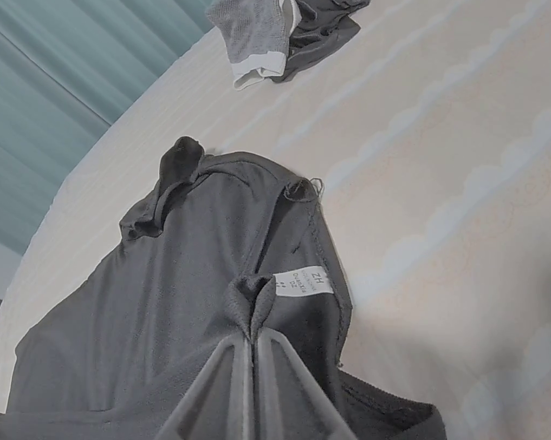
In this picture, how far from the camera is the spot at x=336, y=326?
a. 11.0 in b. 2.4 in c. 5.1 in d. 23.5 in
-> c
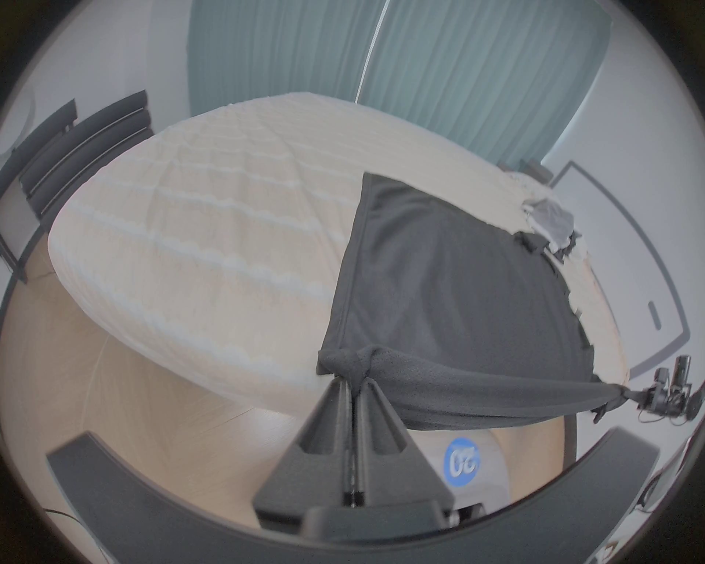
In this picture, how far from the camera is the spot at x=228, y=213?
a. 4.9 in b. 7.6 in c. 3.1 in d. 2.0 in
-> b
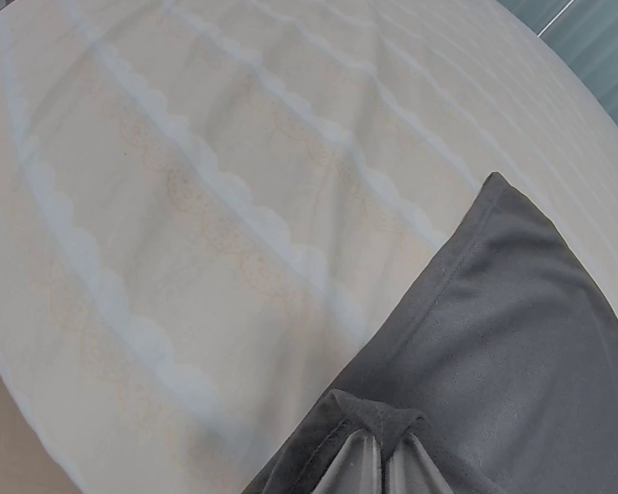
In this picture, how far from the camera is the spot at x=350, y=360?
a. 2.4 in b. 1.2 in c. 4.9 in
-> c
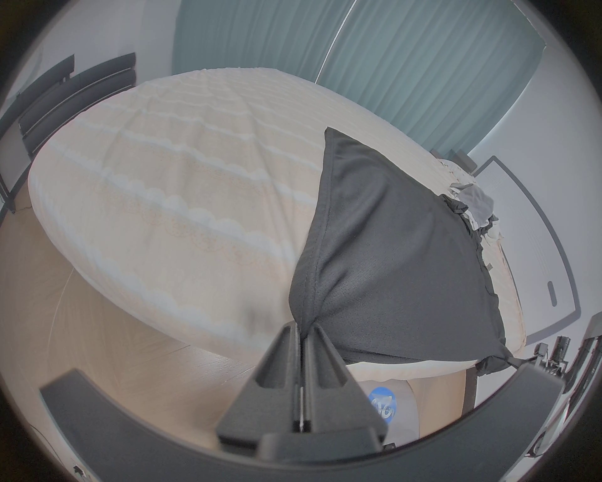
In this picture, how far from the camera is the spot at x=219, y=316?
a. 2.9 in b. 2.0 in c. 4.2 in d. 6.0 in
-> c
